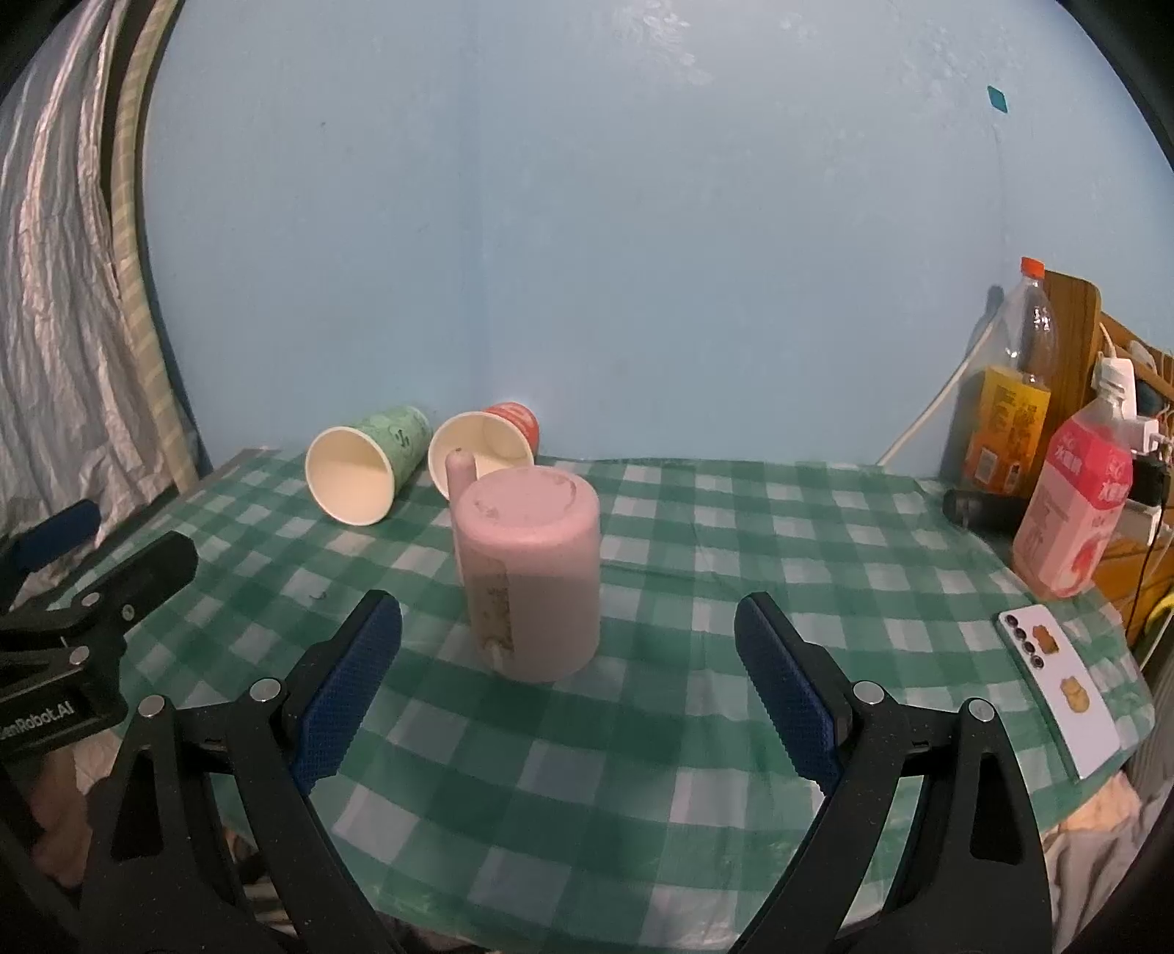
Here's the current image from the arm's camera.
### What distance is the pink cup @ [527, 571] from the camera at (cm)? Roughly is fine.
19 cm

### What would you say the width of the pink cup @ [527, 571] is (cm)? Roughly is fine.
7 cm

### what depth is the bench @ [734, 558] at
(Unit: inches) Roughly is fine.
12 in

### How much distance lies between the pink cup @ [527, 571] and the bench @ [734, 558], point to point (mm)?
182 mm

